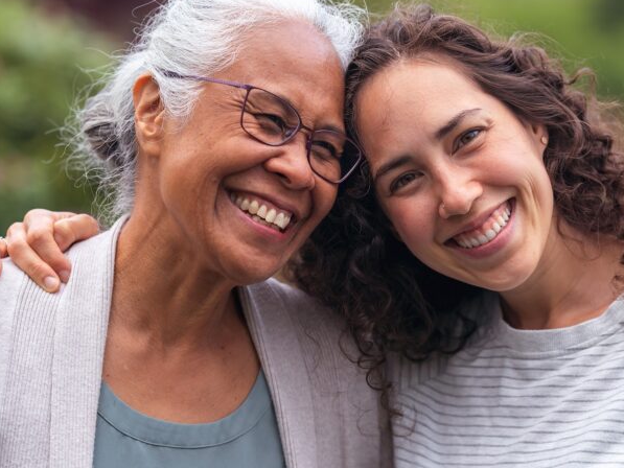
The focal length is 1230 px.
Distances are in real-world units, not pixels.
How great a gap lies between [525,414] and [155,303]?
0.83 metres

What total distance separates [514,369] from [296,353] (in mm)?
487

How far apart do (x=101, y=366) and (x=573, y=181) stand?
43.2 inches

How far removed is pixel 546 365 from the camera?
2639 mm

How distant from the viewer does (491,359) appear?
2755mm

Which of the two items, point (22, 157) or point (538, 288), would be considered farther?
point (22, 157)

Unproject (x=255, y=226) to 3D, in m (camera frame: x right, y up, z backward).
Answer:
(-0.11, 0.02, -2.47)

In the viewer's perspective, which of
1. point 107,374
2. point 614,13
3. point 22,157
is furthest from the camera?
point 614,13

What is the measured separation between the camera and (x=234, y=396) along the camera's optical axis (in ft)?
8.69

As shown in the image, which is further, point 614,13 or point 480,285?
point 614,13

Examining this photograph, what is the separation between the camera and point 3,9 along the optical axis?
19.6ft

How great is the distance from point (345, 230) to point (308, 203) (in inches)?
13.3

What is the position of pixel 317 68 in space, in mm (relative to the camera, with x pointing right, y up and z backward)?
(11, 349, -2573)

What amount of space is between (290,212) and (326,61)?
34 centimetres

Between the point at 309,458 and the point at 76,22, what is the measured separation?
563 centimetres

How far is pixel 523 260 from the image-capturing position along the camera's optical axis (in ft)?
8.35

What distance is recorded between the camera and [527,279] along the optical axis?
2611mm

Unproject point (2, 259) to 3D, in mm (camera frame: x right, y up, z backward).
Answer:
(-651, -54, -2617)

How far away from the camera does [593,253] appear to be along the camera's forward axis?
270 centimetres

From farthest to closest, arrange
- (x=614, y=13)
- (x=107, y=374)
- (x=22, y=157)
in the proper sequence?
(x=614, y=13) → (x=22, y=157) → (x=107, y=374)

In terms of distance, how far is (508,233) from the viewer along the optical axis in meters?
2.53

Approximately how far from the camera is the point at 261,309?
2.81 metres

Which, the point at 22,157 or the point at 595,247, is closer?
the point at 595,247
